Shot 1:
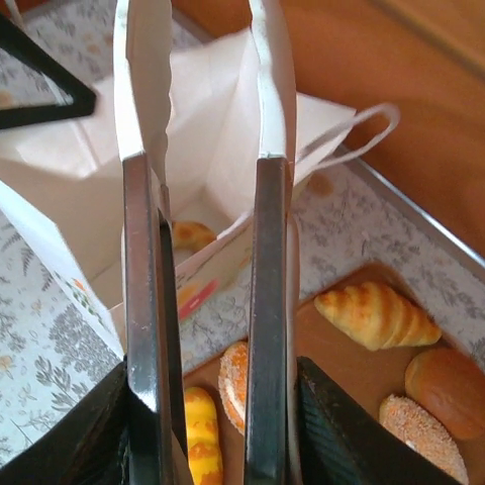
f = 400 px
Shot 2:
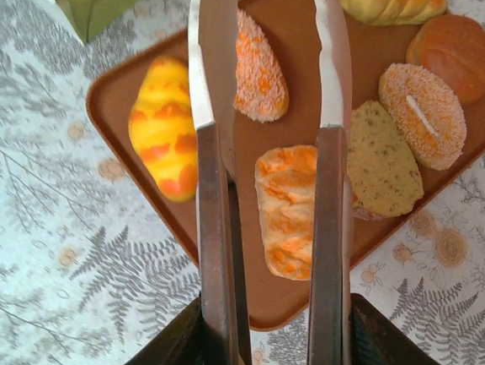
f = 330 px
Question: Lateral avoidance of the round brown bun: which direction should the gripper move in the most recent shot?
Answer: left

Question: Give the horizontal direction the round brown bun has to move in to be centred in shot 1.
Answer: left

